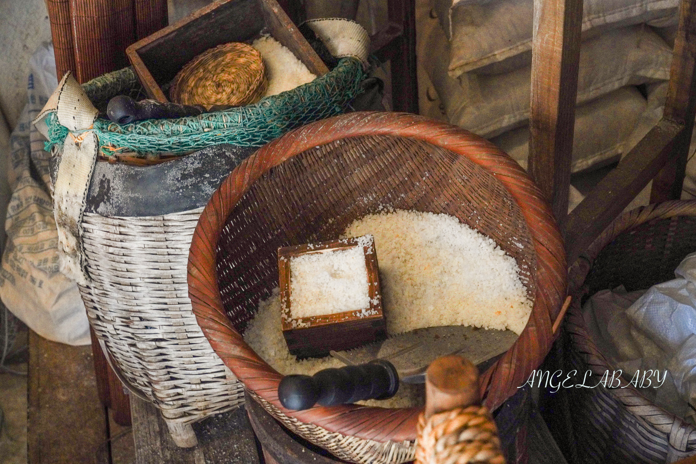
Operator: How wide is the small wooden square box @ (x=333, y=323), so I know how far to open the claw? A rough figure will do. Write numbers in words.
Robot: Thirteen centimetres.
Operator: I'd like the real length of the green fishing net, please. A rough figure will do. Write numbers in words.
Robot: Forty-three centimetres.
